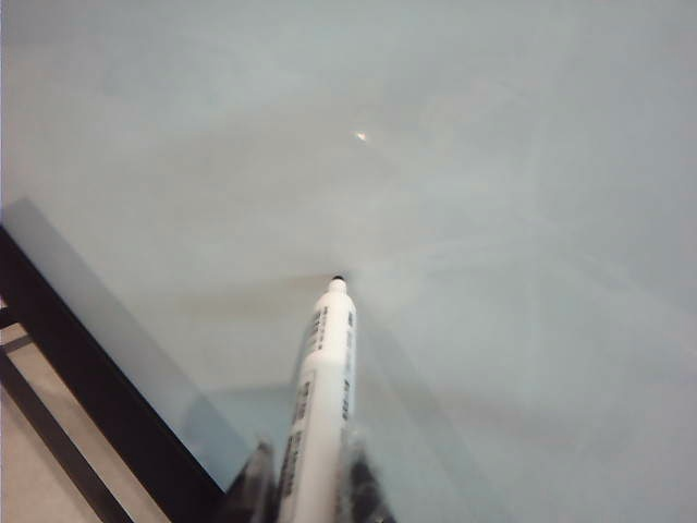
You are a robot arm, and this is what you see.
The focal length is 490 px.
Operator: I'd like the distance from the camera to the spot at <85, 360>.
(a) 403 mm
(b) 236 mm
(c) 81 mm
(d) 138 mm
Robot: (a) 403 mm
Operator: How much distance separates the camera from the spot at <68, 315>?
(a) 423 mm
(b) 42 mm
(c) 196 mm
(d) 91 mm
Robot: (a) 423 mm
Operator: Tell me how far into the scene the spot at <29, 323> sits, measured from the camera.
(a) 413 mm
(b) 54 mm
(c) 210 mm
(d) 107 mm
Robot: (a) 413 mm
